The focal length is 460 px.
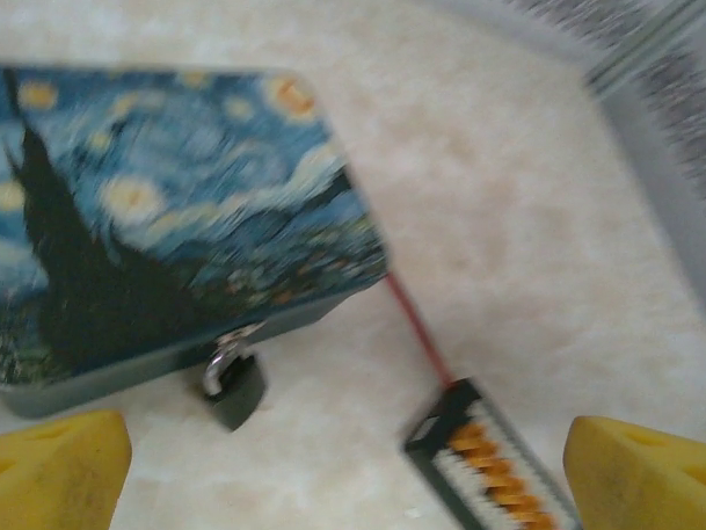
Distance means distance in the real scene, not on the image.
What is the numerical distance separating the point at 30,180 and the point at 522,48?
646 mm

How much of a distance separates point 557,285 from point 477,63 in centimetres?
28.8

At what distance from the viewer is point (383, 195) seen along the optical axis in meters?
0.363

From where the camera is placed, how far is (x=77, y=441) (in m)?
0.076

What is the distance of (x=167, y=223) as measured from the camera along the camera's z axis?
7.13 inches

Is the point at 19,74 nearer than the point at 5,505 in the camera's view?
No

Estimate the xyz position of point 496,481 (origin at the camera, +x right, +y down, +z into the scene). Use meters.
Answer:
(0.087, 0.132, 0.275)

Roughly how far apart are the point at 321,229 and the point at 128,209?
0.085 metres

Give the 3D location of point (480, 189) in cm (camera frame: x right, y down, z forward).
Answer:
(12.1, -7.1, 43.5)

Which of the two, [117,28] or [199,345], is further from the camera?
[117,28]

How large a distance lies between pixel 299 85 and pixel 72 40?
0.511ft

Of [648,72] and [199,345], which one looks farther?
[648,72]

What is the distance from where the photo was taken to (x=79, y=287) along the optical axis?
0.155m

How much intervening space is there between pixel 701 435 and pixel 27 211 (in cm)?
56.5

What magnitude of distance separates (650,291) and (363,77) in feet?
1.300

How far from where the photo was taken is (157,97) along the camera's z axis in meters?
0.204

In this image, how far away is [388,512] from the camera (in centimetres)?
25.4

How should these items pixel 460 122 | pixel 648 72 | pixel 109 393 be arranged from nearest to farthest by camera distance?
pixel 109 393
pixel 460 122
pixel 648 72

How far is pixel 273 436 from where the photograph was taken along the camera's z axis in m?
0.240

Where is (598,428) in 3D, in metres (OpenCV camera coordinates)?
(0.045, 0.030, 0.084)

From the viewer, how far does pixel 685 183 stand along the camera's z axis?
2.116 feet

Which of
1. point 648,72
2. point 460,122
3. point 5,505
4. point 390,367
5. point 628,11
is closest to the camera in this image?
point 5,505

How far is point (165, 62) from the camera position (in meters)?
0.312
